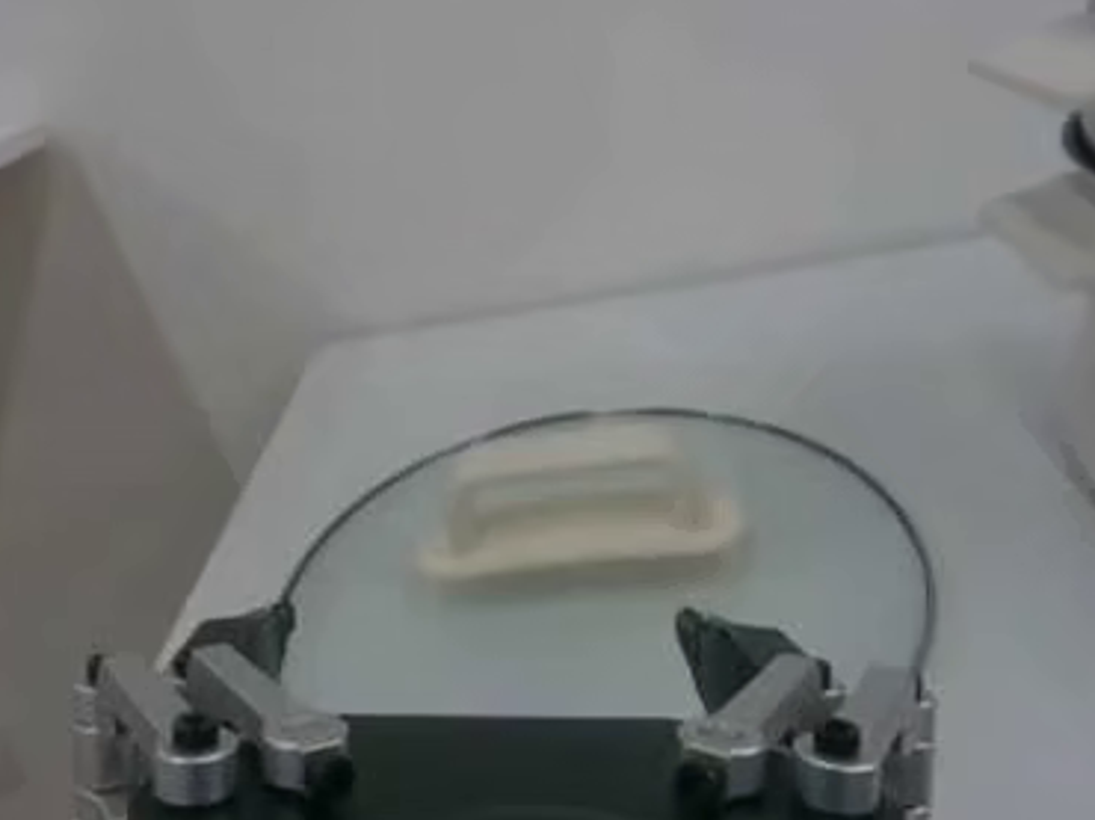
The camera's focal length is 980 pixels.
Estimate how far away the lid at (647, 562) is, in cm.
45.1
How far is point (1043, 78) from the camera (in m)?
0.298
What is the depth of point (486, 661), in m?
0.407
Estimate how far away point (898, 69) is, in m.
0.628
